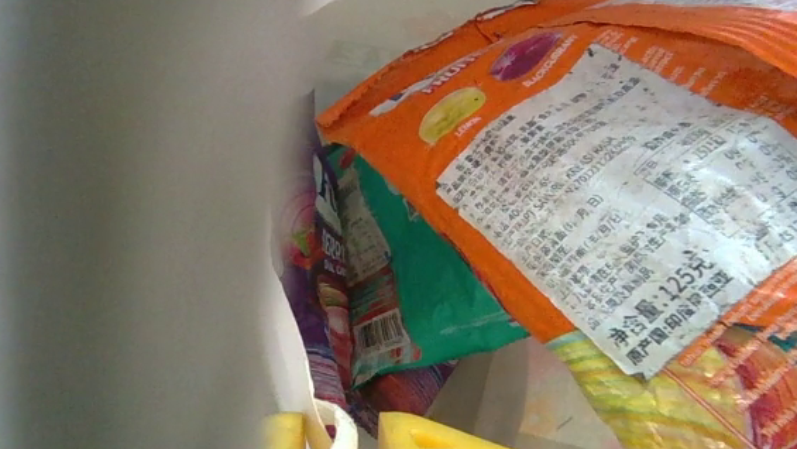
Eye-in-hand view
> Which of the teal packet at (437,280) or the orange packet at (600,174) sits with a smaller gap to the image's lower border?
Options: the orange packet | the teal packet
the teal packet
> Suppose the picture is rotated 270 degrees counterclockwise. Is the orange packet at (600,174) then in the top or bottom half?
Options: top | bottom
bottom
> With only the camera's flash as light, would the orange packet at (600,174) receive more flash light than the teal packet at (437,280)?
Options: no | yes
yes
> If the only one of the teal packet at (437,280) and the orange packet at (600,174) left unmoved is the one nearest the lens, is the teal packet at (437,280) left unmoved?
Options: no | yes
no
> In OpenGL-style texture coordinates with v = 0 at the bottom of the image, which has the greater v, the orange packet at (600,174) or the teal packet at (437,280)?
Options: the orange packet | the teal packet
the orange packet
